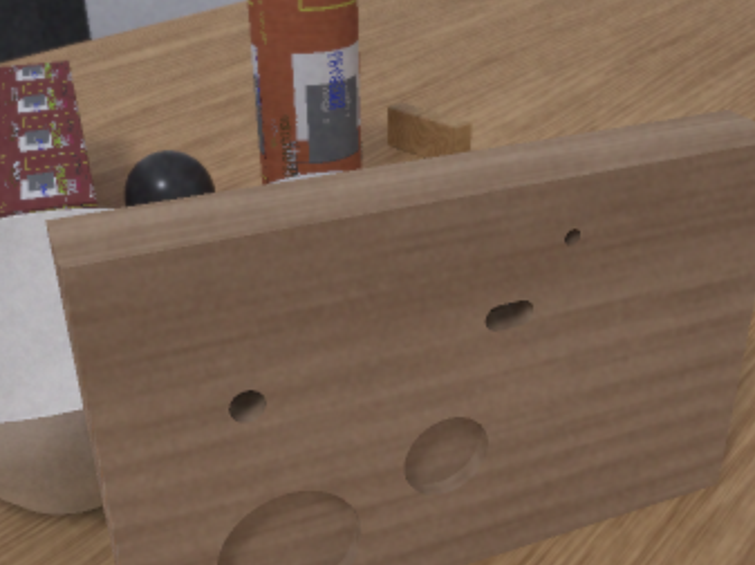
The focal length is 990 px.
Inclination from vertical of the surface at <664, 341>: 0°
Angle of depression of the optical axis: 28°
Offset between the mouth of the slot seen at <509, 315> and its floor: 1.0 cm
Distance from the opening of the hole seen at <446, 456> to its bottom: 0.5 cm
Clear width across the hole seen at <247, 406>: 0.9 cm
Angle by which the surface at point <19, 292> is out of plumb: 32°
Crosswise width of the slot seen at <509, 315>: 0.8 cm
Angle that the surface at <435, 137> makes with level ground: 90°
